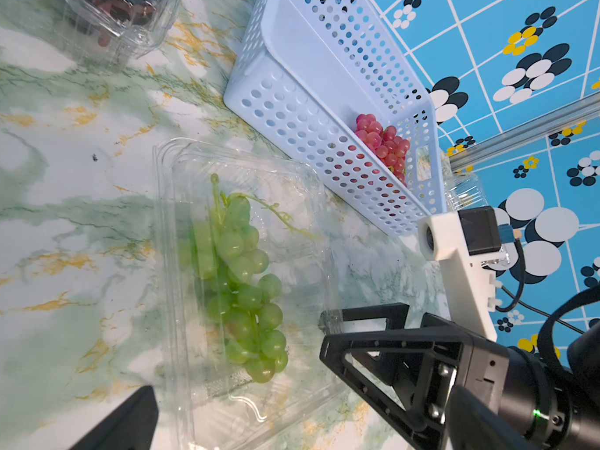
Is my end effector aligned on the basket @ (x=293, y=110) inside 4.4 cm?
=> No.
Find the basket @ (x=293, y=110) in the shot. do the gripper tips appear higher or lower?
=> Lower.
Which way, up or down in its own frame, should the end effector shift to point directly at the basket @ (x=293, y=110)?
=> Up.
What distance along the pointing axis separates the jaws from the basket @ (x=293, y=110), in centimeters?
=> 23.0 cm.
